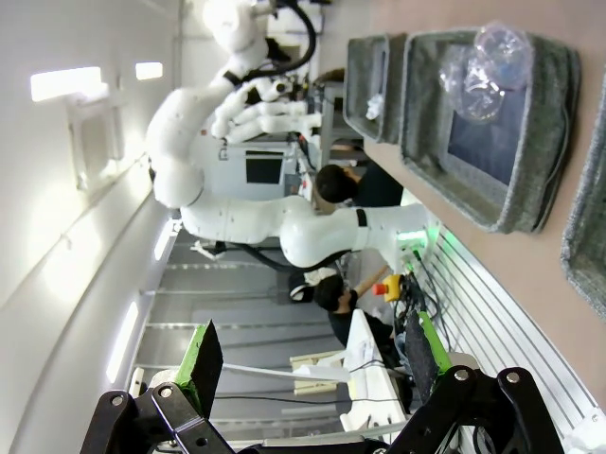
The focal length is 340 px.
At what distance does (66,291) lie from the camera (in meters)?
2.085

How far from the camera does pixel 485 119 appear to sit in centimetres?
41.5

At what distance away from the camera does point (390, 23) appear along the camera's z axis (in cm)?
71.6

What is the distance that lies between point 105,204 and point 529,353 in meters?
3.150

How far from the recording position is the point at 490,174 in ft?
1.398

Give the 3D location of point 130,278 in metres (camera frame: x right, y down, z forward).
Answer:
(-1.777, 0.466, 3.344)

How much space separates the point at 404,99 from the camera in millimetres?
514

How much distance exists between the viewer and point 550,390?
423 millimetres

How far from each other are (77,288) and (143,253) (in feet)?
5.040

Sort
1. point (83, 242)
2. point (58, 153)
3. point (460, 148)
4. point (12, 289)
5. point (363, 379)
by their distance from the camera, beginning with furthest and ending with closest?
point (83, 242) > point (58, 153) > point (12, 289) > point (363, 379) > point (460, 148)

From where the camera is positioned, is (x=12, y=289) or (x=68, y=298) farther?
(x=68, y=298)

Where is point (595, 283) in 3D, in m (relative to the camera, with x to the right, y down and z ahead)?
(0.232, 0.039, 0.199)

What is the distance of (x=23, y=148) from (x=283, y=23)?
14.595 feet

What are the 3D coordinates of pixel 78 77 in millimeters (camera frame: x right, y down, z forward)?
(-1686, -1199, 2071)

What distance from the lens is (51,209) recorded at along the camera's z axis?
75.41 inches

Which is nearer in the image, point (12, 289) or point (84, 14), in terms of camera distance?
point (12, 289)

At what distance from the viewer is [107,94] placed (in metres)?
2.610

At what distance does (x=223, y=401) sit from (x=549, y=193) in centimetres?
324.1

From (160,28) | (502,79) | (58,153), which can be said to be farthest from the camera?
(160,28)

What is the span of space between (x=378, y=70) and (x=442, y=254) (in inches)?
19.43

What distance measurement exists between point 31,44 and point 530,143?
2.468 m

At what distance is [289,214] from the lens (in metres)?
0.850

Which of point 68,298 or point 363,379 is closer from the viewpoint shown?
point 363,379
